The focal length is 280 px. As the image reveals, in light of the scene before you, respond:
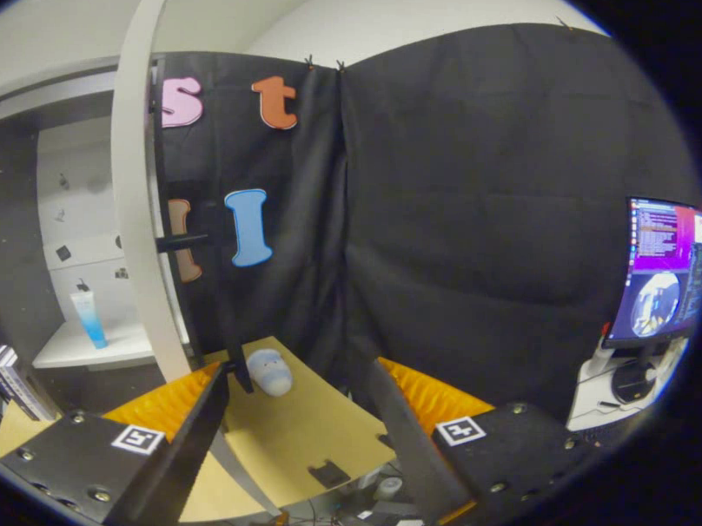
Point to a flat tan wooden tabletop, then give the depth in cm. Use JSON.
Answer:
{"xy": [300, 437], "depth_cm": 56.7}

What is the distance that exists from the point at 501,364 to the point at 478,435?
2.935 feet

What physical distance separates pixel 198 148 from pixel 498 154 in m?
0.93

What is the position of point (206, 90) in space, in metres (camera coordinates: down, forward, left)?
(-0.692, 0.716, 0.464)

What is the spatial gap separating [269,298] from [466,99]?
1066 millimetres

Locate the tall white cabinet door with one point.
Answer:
(136, 193)

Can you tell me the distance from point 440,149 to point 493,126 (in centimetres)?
20.6

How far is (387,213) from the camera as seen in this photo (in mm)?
1014

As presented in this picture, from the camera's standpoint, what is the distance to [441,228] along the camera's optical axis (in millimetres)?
878

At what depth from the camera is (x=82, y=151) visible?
0.43 meters

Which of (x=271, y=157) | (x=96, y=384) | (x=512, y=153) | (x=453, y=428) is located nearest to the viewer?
(x=453, y=428)

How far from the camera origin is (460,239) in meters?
0.84

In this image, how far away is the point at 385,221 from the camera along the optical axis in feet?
3.37

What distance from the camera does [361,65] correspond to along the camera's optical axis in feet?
3.03

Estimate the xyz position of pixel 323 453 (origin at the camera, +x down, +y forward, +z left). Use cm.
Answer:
(50.6, 51.7, 3.6)

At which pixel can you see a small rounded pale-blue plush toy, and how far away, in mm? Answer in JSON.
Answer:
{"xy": [269, 371], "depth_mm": 746}

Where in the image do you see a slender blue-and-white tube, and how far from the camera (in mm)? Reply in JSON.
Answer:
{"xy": [89, 317], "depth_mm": 362}

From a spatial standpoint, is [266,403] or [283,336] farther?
[283,336]

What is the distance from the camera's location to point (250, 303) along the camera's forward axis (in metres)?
1.04

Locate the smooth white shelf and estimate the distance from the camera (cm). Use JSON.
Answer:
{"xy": [94, 356], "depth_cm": 34.1}

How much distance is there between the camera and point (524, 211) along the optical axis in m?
0.68

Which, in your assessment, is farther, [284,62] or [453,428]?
[284,62]
